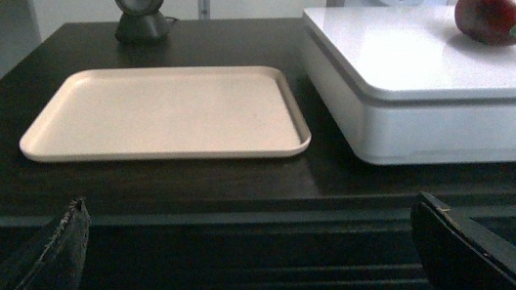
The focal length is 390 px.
fingertips to the mango at 489,15: 410mm
